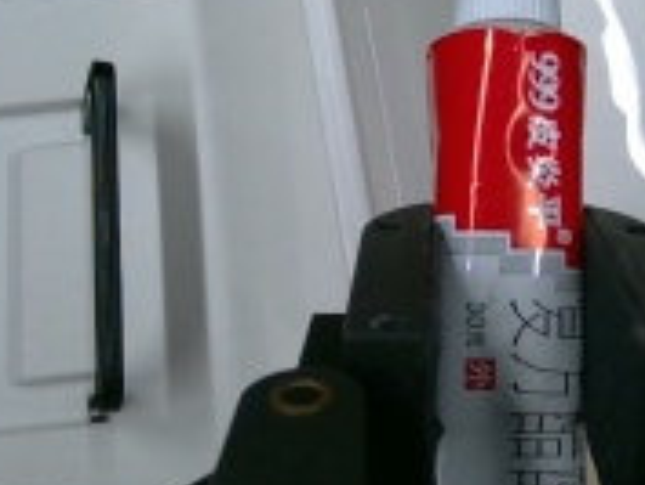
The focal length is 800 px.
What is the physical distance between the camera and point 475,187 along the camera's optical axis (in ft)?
0.320

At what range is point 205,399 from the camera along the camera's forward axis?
0.263 metres

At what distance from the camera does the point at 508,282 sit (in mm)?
93

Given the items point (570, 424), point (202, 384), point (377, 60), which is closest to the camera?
point (570, 424)

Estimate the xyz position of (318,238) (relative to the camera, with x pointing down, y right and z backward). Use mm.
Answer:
(-1, 0, -269)

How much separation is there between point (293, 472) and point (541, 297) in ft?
0.139

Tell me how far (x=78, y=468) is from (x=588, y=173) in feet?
0.663

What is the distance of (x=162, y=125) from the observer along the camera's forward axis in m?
0.282

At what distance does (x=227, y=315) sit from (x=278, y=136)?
0.063m

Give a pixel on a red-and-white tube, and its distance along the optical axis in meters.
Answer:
(504, 165), 0.097 meters

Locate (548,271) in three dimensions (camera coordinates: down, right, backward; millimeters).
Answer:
(4, 27, -93)

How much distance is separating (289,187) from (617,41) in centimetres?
14.0

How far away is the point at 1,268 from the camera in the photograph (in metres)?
0.284

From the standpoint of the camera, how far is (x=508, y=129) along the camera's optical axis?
3.87 inches

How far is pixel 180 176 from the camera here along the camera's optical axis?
278mm

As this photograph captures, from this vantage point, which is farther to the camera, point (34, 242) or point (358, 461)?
point (34, 242)

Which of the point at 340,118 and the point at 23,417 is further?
the point at 23,417

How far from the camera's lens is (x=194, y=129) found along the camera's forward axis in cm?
28.1
